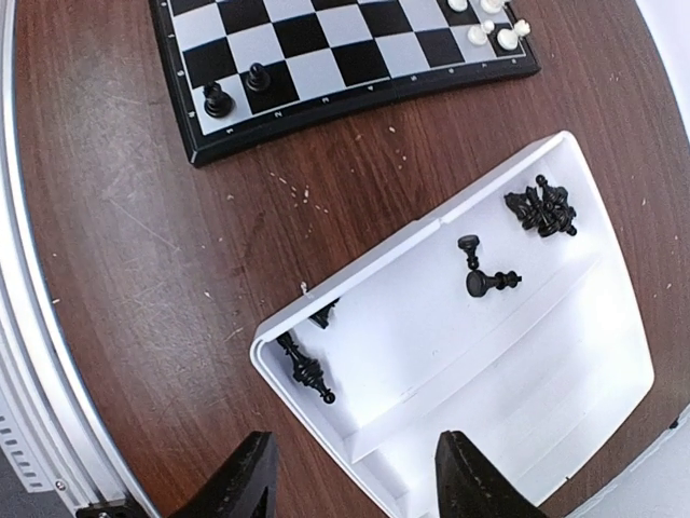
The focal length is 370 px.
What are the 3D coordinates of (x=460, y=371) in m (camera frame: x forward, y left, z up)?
(0.241, -0.077, -0.081)

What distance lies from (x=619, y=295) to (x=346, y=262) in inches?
9.53

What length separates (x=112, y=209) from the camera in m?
0.209

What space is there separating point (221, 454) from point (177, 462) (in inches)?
1.45

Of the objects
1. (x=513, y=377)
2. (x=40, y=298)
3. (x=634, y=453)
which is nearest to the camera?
(x=40, y=298)

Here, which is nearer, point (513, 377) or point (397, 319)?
point (397, 319)

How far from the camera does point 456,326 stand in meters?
0.254

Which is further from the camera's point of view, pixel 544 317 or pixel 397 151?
pixel 544 317

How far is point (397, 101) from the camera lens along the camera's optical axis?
23.8 centimetres

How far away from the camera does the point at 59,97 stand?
0.195 meters

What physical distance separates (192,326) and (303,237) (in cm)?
9.5

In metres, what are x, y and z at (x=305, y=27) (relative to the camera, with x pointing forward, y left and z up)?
(0.213, 0.030, 0.154)

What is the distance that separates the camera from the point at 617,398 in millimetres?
277

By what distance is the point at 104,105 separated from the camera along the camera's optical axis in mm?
203

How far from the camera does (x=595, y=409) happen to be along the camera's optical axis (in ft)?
0.938

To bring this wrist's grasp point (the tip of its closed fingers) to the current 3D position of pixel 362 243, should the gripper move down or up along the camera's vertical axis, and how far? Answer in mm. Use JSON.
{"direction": "up", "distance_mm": 63}

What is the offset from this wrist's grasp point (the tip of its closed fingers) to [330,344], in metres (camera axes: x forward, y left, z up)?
(0.145, 0.015, -0.004)

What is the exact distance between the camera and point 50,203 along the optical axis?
0.198m

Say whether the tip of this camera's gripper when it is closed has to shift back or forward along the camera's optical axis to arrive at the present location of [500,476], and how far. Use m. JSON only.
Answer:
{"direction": "back", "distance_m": 0.026}

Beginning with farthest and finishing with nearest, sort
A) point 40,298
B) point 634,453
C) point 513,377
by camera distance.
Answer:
point 634,453 > point 513,377 > point 40,298

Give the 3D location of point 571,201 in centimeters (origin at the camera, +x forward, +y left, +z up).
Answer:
(26.3, -18.3, 4.6)

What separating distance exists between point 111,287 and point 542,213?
0.317 meters

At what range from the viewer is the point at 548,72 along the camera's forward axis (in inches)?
10.66

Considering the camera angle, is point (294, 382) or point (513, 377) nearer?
point (294, 382)

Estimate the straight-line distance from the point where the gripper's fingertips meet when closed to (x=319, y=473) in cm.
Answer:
18.9

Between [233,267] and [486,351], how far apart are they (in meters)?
0.184

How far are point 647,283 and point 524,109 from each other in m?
0.237
